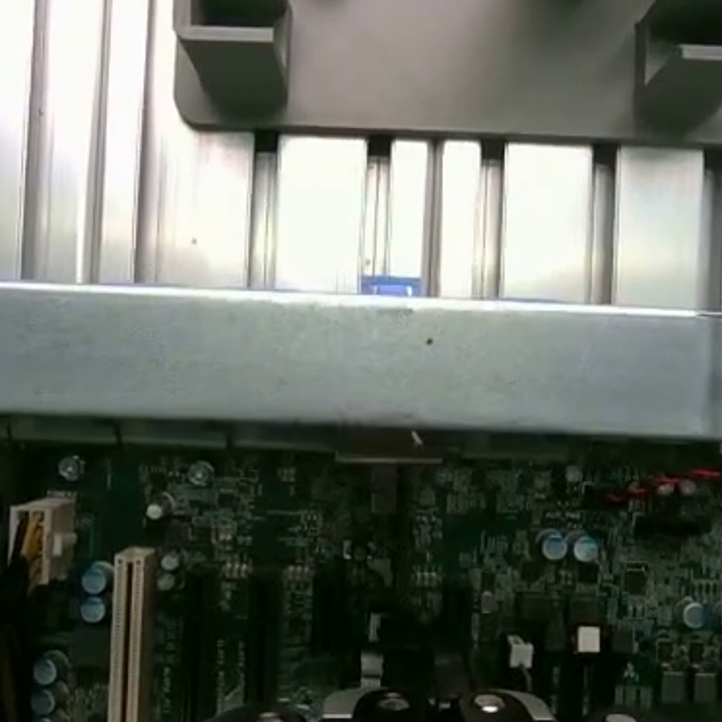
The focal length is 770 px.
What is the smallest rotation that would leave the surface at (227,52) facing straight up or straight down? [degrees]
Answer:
82°
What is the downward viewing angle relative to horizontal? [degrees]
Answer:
86°
